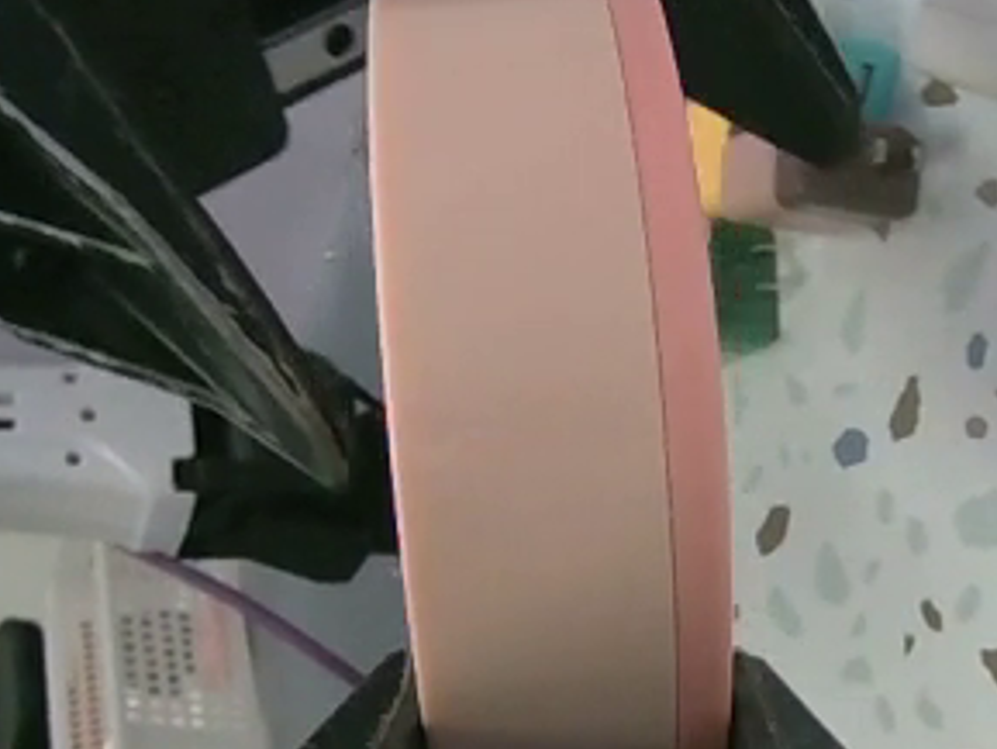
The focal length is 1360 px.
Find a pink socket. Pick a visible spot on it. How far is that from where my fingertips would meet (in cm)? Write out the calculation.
Where the fingertips would meet: at (583, 678), depth ≈ 14.9 cm
Pink socket: at (543, 232), depth ≈ 11.2 cm
Forward = object depth − fingertip depth = 11.2 − 14.9 = -3.7 cm
Right of the fingertips ≈ -0.3 cm
Down from the fingertips ≈ -4.1 cm
Total distance = √(forward² + right² + down²) = √((-3.7)² + (-0.3)² + (-4.1)²) = 5.5 cm
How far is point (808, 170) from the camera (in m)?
0.375
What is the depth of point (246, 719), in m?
0.934
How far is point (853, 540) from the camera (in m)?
0.410
